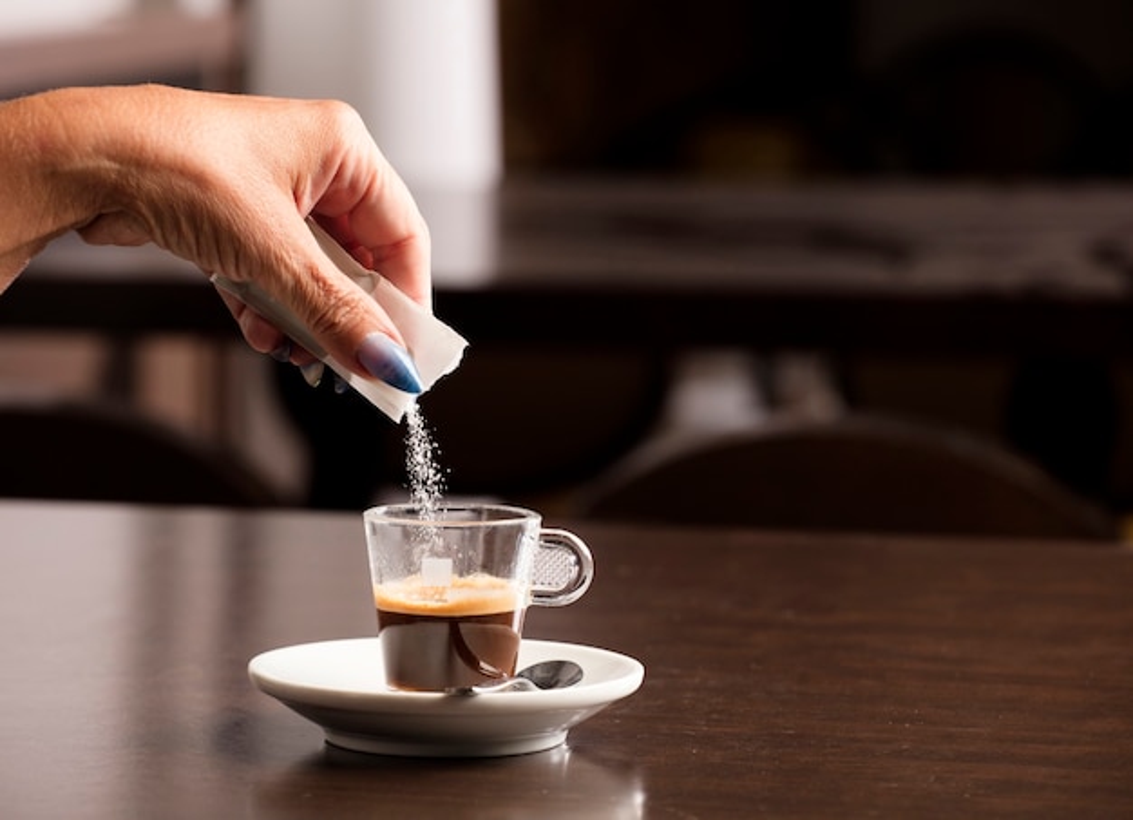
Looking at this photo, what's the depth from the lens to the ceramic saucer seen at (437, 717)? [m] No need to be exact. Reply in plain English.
Along the camera's viewing axis, the ceramic saucer seen at (437, 717) is 0.91 m out.

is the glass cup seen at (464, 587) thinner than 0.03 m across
No.

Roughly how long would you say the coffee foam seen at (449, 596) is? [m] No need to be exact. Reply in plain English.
Taking its longest dimension, the coffee foam seen at (449, 596) measures about 0.05 m.

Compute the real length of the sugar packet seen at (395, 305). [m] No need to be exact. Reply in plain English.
The longest measurement of the sugar packet seen at (395, 305) is around 0.08 m.

